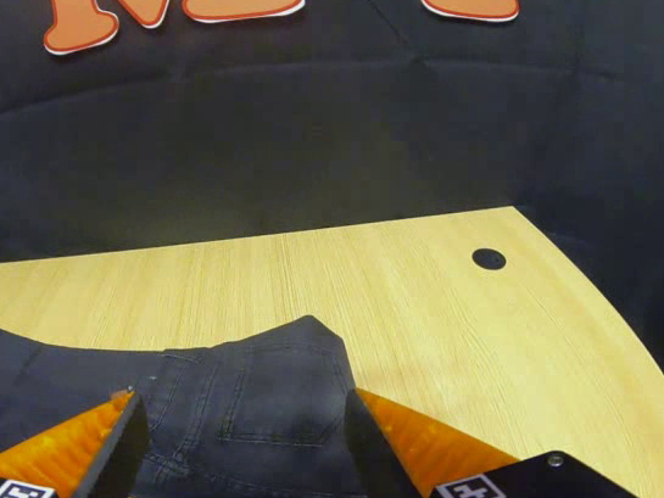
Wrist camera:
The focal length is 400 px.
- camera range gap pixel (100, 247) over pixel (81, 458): 53.2 centimeters
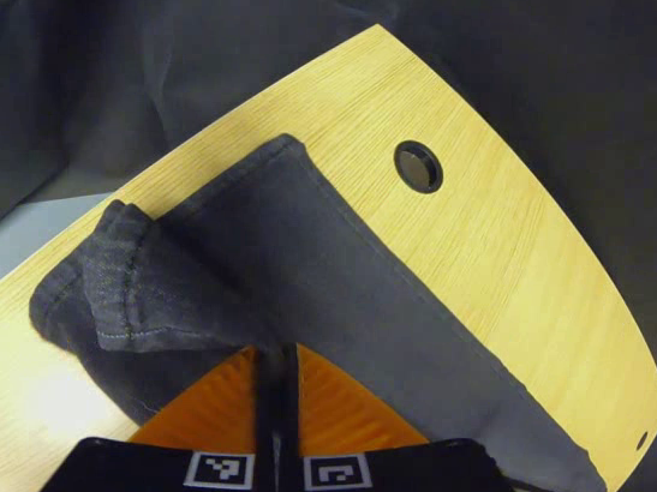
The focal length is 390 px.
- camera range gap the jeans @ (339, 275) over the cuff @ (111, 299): 10.1 centimeters
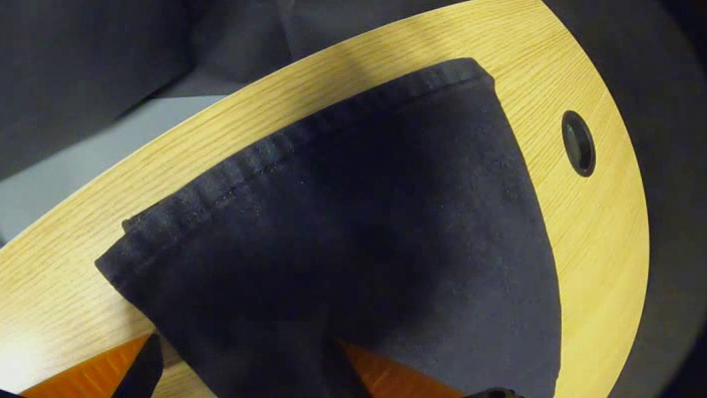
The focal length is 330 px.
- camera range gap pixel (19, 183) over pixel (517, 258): 42.6 centimeters
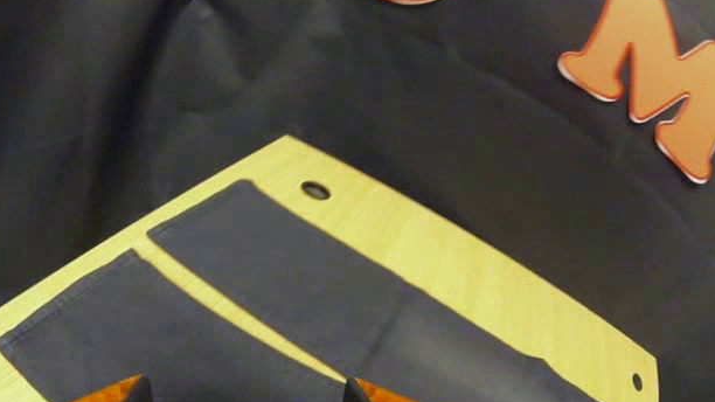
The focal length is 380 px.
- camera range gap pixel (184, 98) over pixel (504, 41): 23.5 centimeters
